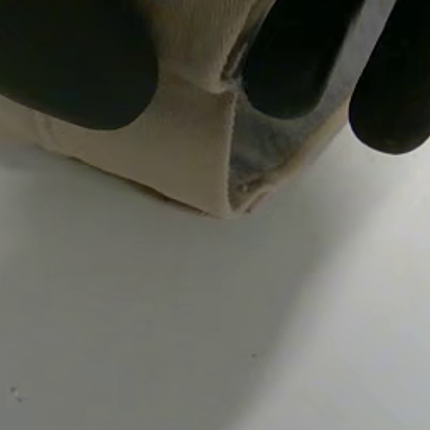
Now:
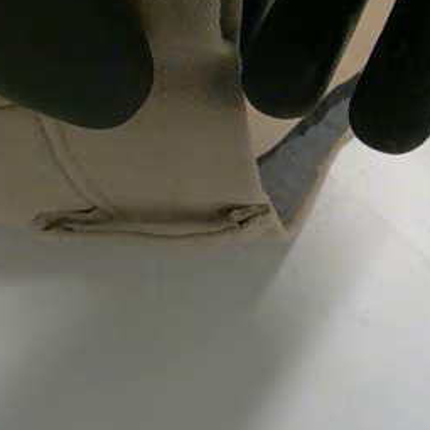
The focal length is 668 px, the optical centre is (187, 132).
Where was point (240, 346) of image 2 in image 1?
[309, 230]
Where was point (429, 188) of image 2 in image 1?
out of view
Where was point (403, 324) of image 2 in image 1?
out of view
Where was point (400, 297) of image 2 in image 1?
out of view
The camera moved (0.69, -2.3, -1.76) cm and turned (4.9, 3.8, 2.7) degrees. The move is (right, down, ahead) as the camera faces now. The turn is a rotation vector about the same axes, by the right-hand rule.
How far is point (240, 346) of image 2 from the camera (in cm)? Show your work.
Same point in image 1: (309, 230)
Lens distortion: small
With the camera's turn undone = (309, 230) rotated by (-4.9, -3.8, -2.7) degrees = (271, 283)
Shift in y = 283 - 346 = -63 px
Pixels from centre = 283 - 132 = 151 px
Depth = (focal length × move down - pixels from centre × move ahead) / shift = (668 × (-2.3) - 151 × (-1.76)) / (-63) = (-1536.4 - (-265.76)) / (-63) = -1270.64 / (-63) = 20.2 cm
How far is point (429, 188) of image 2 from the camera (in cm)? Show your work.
Same point in image 1: out of view, so can't triangulate
Depth by eye ≈ 29.3 cm
